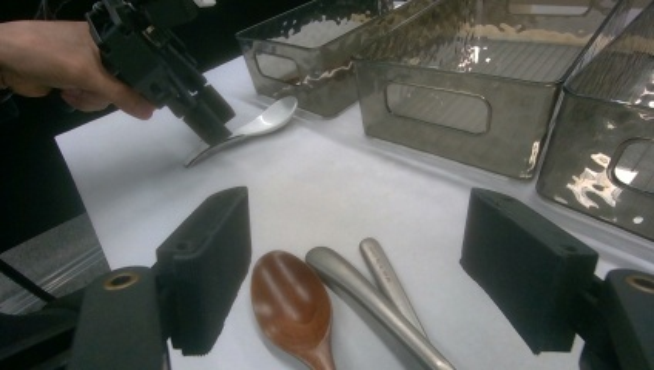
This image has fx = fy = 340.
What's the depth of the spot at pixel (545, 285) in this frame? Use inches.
I'd estimate 3 inches.
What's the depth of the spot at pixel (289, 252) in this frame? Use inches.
I'd estimate 9 inches.
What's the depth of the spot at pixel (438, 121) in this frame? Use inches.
I'd estimate 11 inches.
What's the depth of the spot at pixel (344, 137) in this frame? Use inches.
I'd estimate 13 inches.
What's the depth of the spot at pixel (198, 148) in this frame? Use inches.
I'd estimate 14 inches.
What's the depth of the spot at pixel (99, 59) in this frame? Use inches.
I'd estimate 10 inches.
